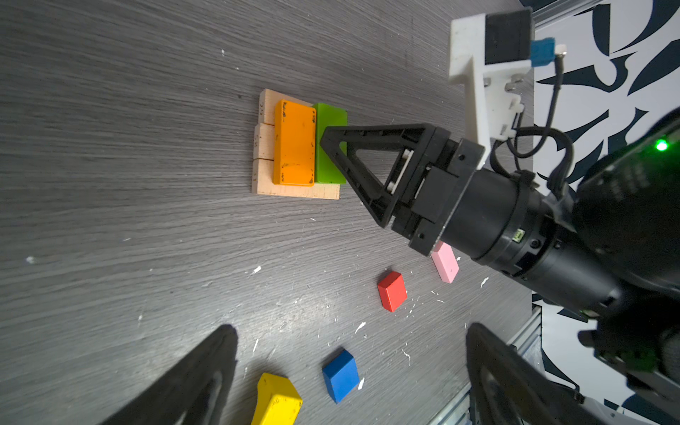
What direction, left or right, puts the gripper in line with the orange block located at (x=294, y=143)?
Left.

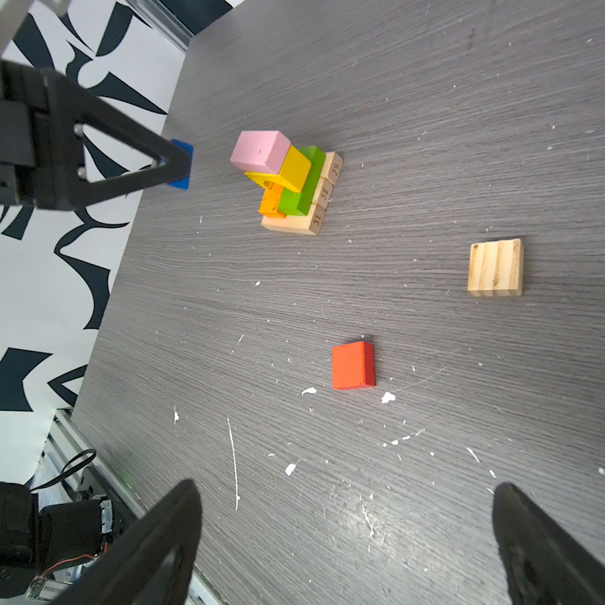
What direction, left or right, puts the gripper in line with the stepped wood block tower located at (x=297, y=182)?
Left.

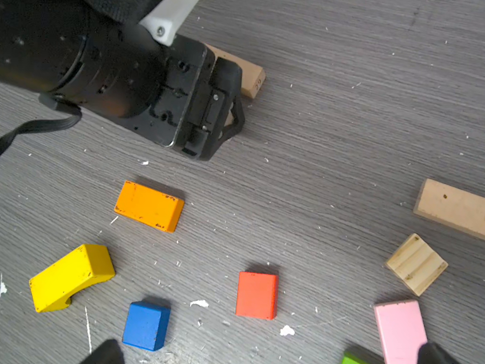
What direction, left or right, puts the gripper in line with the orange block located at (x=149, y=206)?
Left.

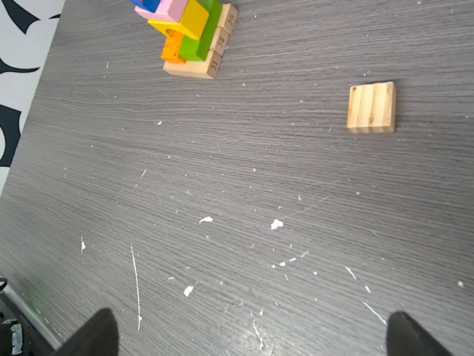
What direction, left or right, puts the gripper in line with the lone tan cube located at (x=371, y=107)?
Right.

